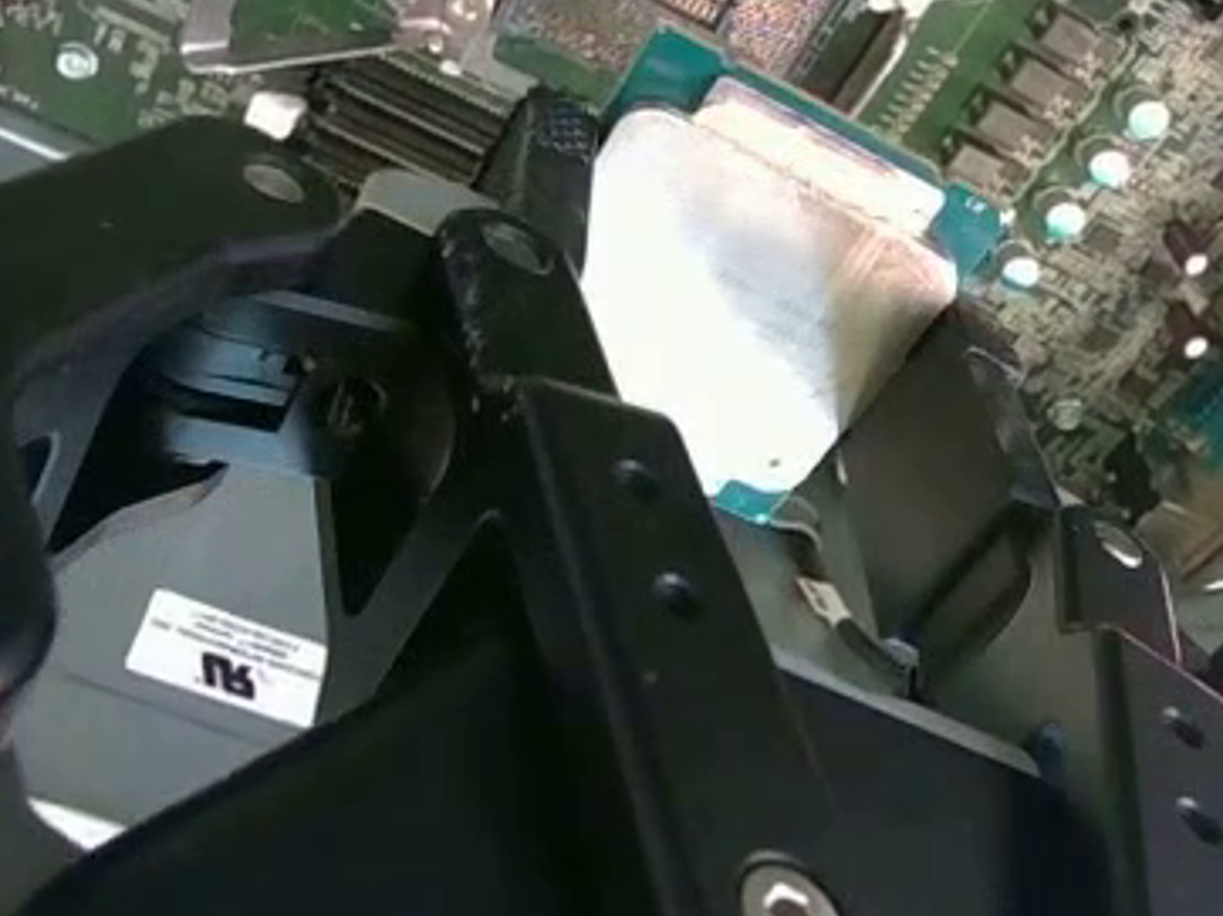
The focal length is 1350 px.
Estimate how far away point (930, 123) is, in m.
0.272
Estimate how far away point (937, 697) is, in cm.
11.9
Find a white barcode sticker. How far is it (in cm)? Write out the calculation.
Position in the image: (238, 664)
Endpoints: (216, 698), (244, 618)
Size in pixels = sqrt((244 - 216)^2 + (698 - 618)^2) = 85 px
Real size: about 1.4 cm
Distance from the camera = focal length * real size / size in pixels = 1350 * 1.4 / 85 = 22.2 cm
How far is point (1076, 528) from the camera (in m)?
0.118
